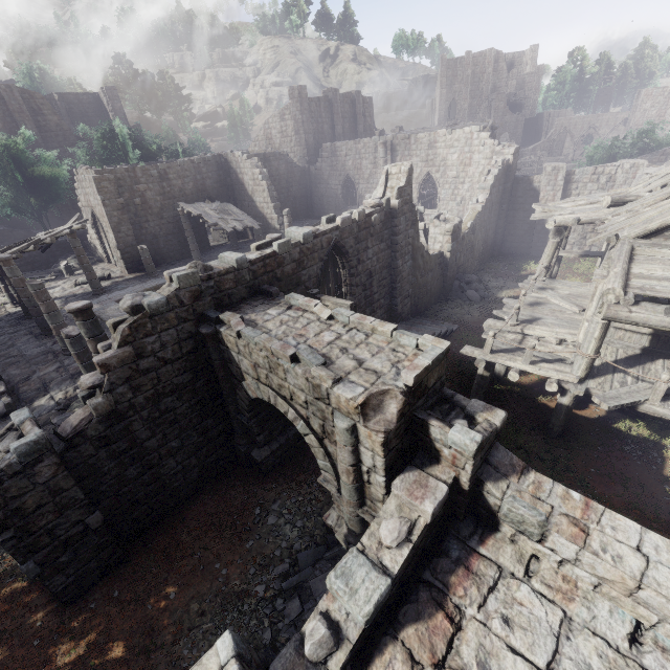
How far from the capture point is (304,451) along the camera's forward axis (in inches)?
422

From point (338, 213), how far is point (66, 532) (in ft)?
109

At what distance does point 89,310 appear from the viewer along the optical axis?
9023 mm

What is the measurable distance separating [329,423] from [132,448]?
5050mm

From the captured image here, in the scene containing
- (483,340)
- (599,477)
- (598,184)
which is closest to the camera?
(599,477)

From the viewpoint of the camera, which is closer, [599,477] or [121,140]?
[599,477]

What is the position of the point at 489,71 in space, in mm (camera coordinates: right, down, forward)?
(32496, -55409, 70500)

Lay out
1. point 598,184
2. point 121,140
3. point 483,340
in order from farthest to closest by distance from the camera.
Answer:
1. point 121,140
2. point 598,184
3. point 483,340

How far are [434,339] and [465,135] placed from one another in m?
24.6

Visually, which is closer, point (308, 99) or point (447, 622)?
point (447, 622)

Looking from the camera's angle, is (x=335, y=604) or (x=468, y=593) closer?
(x=335, y=604)

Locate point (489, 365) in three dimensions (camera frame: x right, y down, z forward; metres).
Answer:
(4.93, 0.99, 10.70)

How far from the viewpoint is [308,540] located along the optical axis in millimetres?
8188

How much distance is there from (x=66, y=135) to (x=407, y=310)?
142 feet

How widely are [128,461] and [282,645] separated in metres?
5.10

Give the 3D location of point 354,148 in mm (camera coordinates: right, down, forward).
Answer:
(1761, -16987, 30453)

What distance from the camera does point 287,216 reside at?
874 inches

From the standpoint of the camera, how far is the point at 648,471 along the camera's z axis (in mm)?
8992

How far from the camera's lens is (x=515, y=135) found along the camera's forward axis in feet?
223

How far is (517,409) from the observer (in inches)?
453

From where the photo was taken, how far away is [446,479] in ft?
18.7

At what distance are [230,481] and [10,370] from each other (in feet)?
38.4

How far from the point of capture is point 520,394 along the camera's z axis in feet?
40.0
